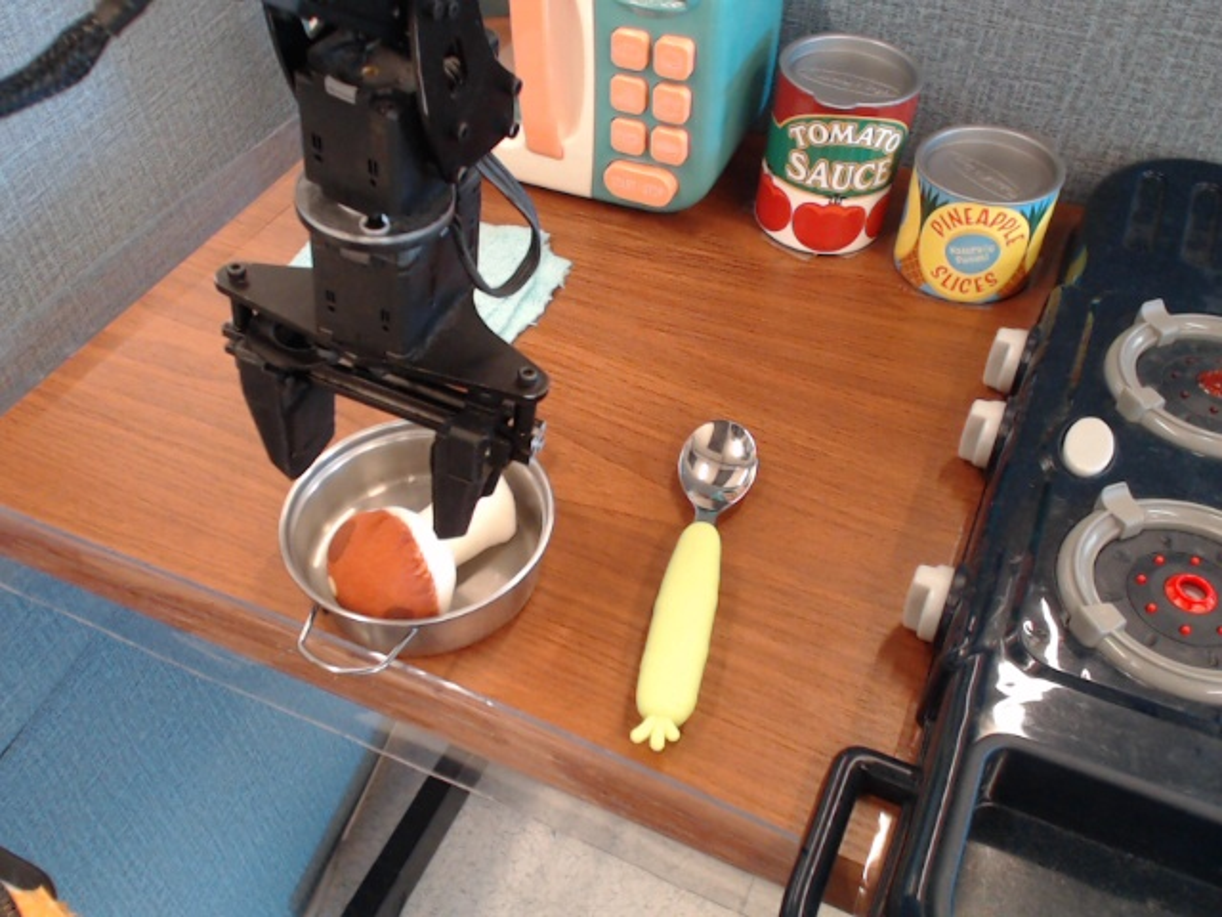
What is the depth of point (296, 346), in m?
0.343
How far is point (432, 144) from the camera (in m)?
0.271
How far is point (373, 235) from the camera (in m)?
0.281
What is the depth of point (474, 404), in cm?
32.5
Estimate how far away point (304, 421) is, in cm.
36.2
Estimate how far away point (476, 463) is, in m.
0.327
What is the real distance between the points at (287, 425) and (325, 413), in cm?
2.3
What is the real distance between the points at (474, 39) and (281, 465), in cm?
15.8
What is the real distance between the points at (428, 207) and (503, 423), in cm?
6.8
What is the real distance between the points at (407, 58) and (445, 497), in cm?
12.6
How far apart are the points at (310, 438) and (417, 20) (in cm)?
16.3
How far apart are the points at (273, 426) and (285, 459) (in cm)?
1.4
